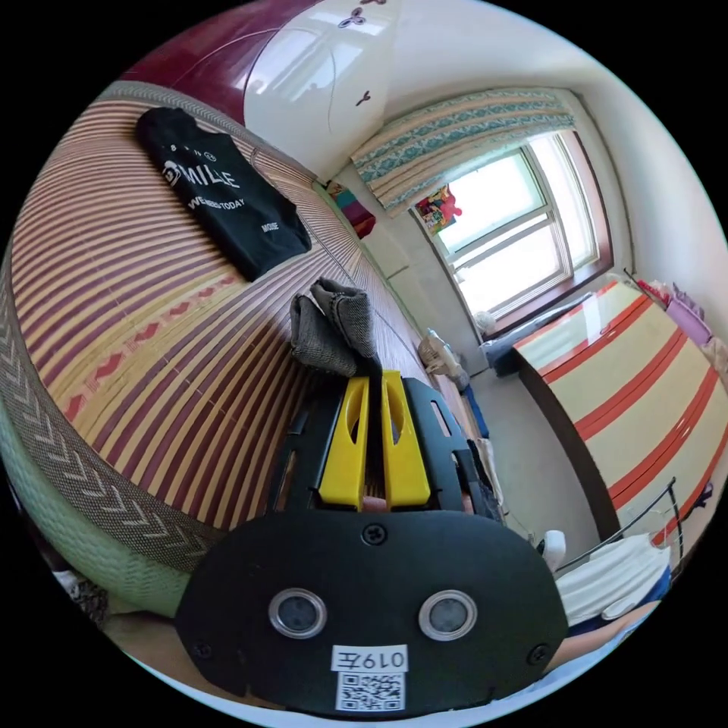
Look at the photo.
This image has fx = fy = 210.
Which is closer: point (534,396), point (394,362)?
Answer:
I'd say point (394,362).
Need the closer of point (315,193) and point (493,222) to the camera.
Answer:
Point (315,193) is closer.
How far are point (493,222) and point (394,362) from each other?
Answer:
Looks like 2.85 m.
In terms of distance to the camera, which is greater: point (378,297) or point (418,340)?
Answer:
Point (418,340) is more distant.
